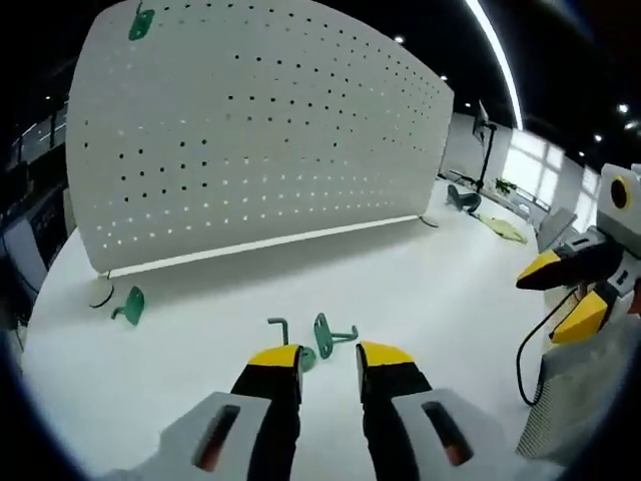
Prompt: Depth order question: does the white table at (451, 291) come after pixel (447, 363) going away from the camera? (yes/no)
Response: yes

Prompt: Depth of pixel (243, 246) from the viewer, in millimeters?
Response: 297 millimeters

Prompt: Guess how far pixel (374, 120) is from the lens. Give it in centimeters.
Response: 29.4 centimeters

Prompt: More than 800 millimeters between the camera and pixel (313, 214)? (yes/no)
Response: no

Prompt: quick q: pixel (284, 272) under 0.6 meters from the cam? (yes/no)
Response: yes

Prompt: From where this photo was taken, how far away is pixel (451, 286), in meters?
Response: 0.285 meters

